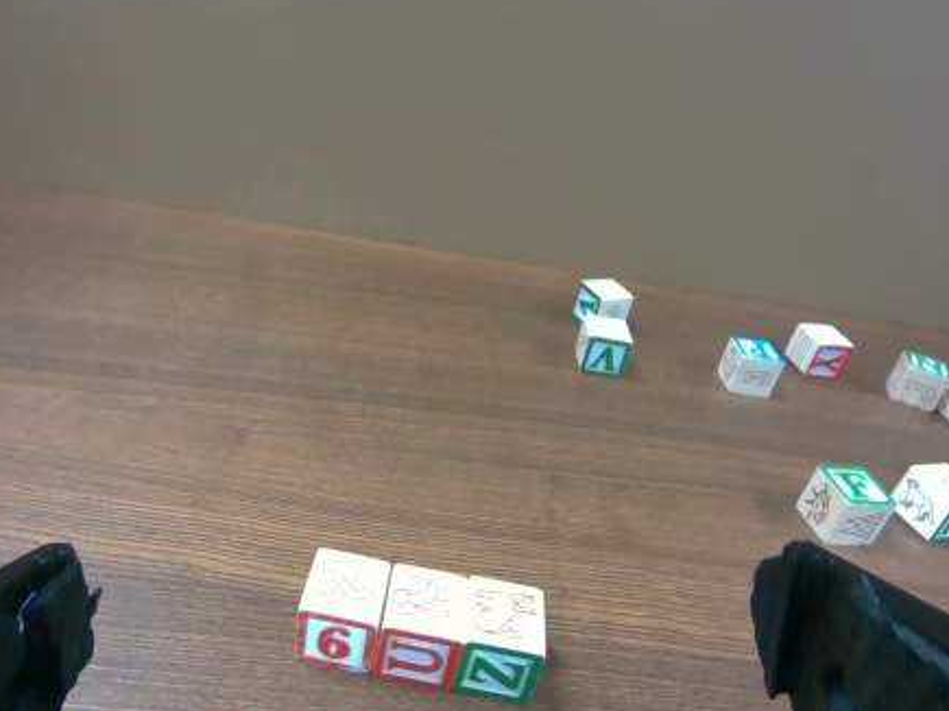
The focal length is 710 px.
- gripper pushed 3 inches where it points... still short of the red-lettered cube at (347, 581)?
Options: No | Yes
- Yes
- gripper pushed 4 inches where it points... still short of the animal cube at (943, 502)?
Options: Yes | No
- Yes
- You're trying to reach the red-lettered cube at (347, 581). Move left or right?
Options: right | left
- left
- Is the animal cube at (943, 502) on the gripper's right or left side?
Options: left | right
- right
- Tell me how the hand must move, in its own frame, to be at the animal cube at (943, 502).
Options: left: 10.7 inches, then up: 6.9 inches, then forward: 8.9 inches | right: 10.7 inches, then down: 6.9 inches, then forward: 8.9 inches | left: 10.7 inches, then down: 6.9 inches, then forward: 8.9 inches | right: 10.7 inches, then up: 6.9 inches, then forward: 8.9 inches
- right: 10.7 inches, then down: 6.9 inches, then forward: 8.9 inches
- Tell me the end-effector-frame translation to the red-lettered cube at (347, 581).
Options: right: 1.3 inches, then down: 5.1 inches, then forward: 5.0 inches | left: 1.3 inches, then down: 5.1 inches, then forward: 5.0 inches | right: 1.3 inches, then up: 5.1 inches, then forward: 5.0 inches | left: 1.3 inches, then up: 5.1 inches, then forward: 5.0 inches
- left: 1.3 inches, then down: 5.1 inches, then forward: 5.0 inches
